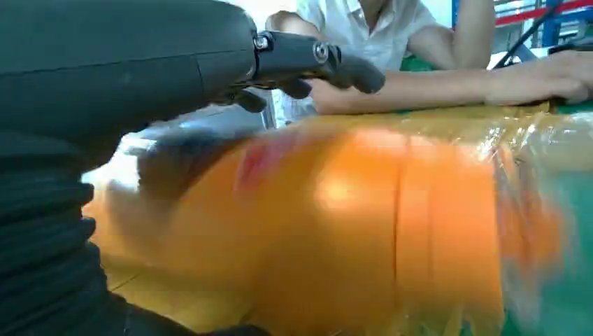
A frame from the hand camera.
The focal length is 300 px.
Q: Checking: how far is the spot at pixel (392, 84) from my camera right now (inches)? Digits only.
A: 16.2
